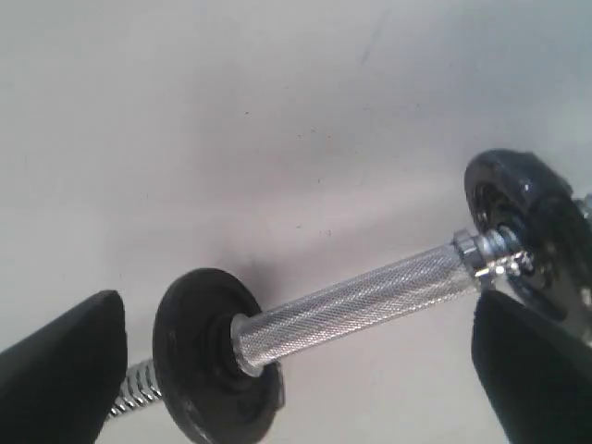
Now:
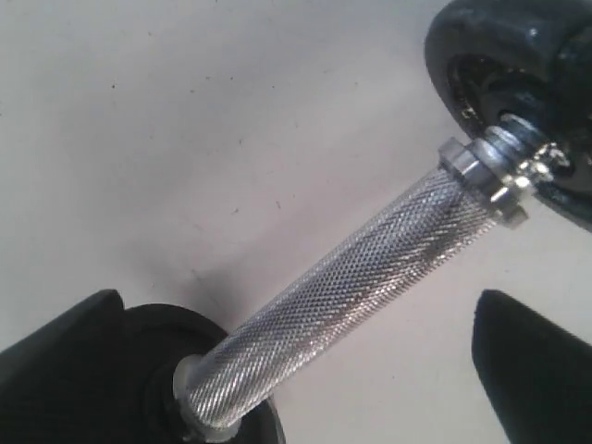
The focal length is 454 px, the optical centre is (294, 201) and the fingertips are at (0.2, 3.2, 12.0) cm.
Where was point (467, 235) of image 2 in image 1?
[455, 291]
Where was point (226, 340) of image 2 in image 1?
[273, 310]
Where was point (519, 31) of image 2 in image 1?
[519, 183]
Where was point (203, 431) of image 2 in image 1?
[242, 364]
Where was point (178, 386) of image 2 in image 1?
[233, 330]
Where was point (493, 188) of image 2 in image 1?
[480, 267]
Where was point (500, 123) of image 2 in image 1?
[498, 230]
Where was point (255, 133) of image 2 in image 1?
[330, 178]
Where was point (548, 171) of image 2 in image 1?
[517, 268]
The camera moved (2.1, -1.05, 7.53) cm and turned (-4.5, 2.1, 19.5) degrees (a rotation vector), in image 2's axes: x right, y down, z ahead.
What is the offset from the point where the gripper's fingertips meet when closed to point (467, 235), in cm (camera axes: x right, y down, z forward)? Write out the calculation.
In image 1: (455, 291)
Lens distortion: small
Without the rotation = (455, 291) rotated by (4.5, -2.1, -19.5) degrees = (450, 200)
Shift in y = 200 - 235 = -35 px
Pixels from centre = 200 - 201 = -1 px
Depth = (focal length · move down - pixels from centre · move ahead) / shift = (454 · (-1.05) - (-1) · 7.53) / (-35) = (-476.7 - (-7.53)) / (-35) = -469.17 / (-35) = 13.4 cm
Right of the camera = (x - centre x) · depth / focal length = (467 - 294) · 13.4 / 454 = 5.1 cm
Down from the camera = (y - centre y) · depth / focal length = (235 - 201) · 13.4 / 454 = 1.0 cm
From the fingertips = (right, down, depth) - fingertips = (5.1, 1.0, 13.4) - (0.2, 3.2, 12.0) = (4.9, -2.2, 1.4) cm
Is that point where the fingertips would close? no
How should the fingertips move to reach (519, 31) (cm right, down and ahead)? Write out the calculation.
In image 1: (519, 183)
Lens distortion: small
Without the rotation = (519, 183) rotated by (4.5, -2.1, -19.5) degrees = (477, 77)
Shift in y = 77 - 31 = 46 px
Pixels from centre = 77 - 201 = -124 px
Depth = (focal length · move down - pixels from centre · move ahead) / shift = (454 · (-1.05) - (-124) · 7.53) / 46 = (-476.7 - (-933.72)) / 46 = 457.02 / 46 = 9.9 cm
Right of the camera = (x - centre x) · depth / focal length = (519 - 294) · 9.9 / 454 = 4.9 cm
Down from the camera = (y - centre y) · depth / focal length = (31 - 201) · 9.9 / 454 = -3.7 cm
From the fingertips = (right, down, depth) - fingertips = (4.9, -3.7, 9.9) - (0.2, 3.2, 12.0) = (4.7, -6.9, -2.1) cm
Is that point where the fingertips would close? no
